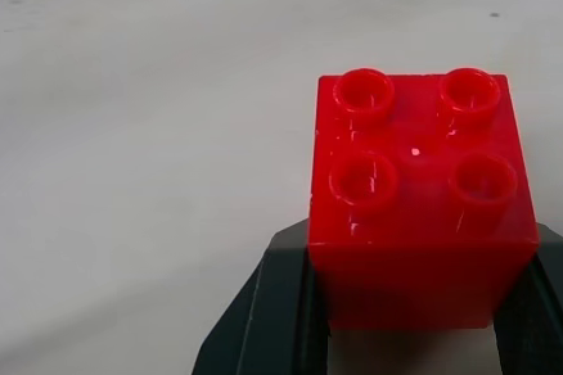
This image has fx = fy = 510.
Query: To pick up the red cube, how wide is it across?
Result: That'd be about 3.2 cm.
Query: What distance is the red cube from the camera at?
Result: The red cube sits about 7.0 cm away.
